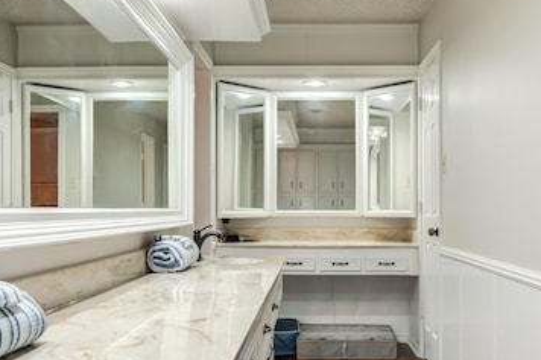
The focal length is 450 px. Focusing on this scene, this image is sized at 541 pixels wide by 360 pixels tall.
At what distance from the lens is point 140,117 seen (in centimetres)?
219

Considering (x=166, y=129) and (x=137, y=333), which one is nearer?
(x=137, y=333)

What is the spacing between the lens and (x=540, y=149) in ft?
5.08

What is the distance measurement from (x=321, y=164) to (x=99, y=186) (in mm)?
2366

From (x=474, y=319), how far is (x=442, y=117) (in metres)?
1.27

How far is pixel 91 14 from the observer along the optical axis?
1672 mm

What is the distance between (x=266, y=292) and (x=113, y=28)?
1178 millimetres

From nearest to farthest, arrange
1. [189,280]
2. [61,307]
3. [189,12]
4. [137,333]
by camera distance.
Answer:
[137,333] → [61,307] → [189,280] → [189,12]

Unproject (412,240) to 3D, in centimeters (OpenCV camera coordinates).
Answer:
(119, 51, 364)

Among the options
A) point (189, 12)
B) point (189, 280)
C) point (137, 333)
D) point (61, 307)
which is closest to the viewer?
point (137, 333)

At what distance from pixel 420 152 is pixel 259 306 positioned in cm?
243

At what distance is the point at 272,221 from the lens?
3.93 meters

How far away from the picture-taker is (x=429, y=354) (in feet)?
10.2

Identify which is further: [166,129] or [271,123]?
[271,123]

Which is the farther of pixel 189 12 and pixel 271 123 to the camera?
pixel 271 123

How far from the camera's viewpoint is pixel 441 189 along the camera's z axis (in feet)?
9.16

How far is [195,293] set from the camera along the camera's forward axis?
61.8 inches

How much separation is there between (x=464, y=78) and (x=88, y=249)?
202cm

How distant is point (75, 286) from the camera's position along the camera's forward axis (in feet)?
4.85

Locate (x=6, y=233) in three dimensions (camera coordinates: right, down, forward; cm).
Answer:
(-63, 13, 114)

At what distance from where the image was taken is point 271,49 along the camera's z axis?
3.76 meters

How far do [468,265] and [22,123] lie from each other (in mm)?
2011

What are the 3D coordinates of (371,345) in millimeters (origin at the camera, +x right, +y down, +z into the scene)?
(762, 1244, 3272)
